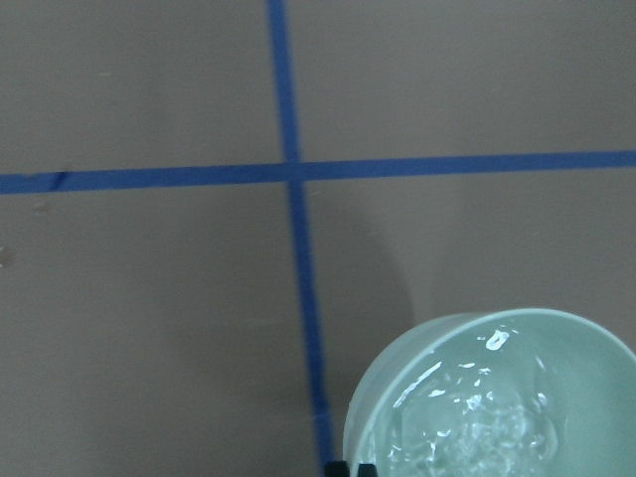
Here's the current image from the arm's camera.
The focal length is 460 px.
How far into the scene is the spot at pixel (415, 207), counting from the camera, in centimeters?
25.9

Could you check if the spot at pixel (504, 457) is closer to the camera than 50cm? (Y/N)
Y

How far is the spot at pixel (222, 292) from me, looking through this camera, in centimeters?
25.1

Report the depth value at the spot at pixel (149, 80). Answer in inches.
9.6

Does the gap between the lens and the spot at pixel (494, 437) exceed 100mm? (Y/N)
Y

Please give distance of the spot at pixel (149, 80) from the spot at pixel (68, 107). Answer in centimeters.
4.4

